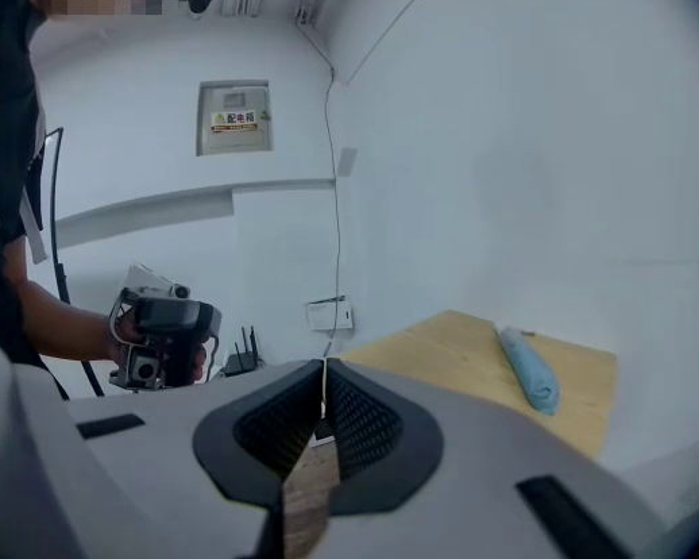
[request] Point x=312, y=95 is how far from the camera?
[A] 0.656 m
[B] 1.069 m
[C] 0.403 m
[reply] B
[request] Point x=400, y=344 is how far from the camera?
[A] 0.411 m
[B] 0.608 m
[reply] B
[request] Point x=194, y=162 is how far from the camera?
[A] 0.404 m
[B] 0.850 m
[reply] B
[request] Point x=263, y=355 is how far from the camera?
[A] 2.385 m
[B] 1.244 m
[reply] B
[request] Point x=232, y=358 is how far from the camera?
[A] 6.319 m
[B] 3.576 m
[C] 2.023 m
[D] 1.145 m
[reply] D
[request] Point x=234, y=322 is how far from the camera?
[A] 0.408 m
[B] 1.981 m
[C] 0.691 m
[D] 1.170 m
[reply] D
